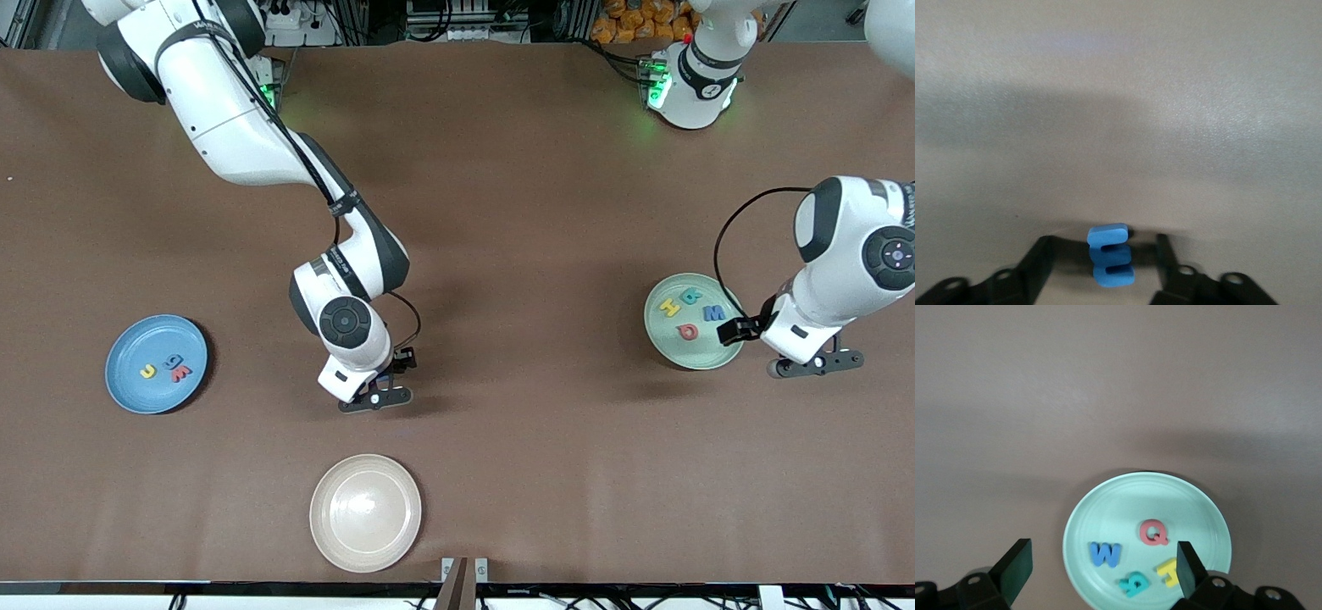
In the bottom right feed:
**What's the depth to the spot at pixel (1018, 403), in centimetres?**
~30.1 centimetres

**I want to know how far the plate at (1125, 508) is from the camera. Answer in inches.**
~12.2 inches

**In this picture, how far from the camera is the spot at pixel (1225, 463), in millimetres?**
~298 millimetres

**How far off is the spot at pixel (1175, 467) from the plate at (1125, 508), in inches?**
~3.2 inches

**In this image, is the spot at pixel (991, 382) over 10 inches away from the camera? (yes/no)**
yes

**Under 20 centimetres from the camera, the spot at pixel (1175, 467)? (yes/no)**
no

